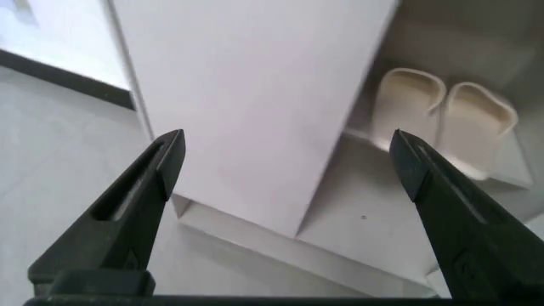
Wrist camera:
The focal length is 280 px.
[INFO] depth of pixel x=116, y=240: 2.8 inches
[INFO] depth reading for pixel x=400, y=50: 19.4 inches
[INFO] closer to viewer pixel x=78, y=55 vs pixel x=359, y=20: Pixel x=359, y=20
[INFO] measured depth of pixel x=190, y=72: 12.6 inches
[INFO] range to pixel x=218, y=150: 16.0 inches
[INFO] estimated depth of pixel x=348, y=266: 24.5 inches
